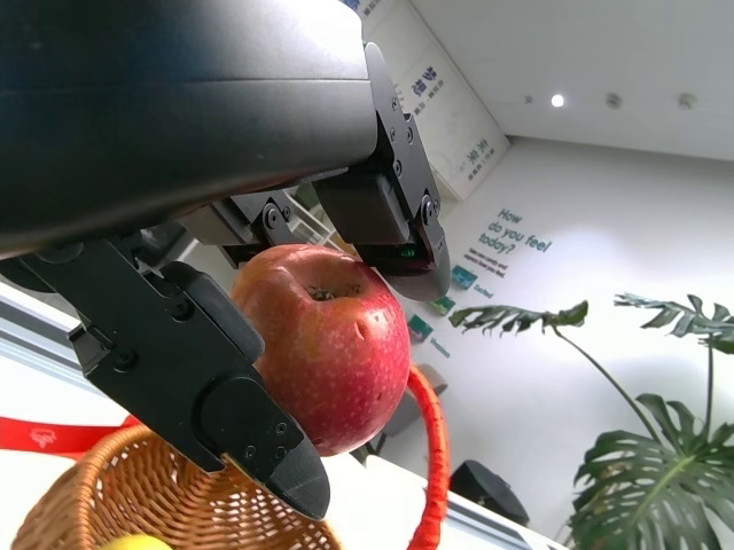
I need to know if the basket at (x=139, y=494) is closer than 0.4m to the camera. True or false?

True

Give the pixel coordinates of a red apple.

(x=327, y=345)

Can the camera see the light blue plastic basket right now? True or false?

False

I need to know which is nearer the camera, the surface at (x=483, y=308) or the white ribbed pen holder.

I can't tell, because I don't see any white ribbed pen holder.

